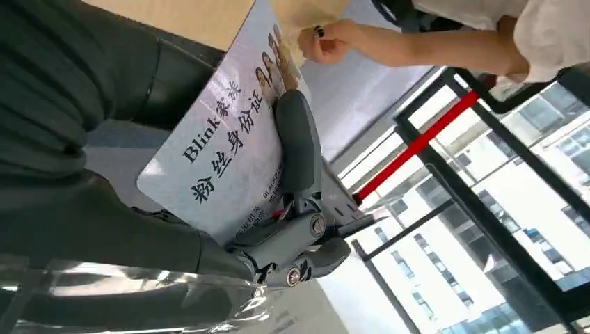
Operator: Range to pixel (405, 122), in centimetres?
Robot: 360
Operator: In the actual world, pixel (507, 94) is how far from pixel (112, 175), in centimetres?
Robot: 197
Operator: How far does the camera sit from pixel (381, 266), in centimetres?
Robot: 379
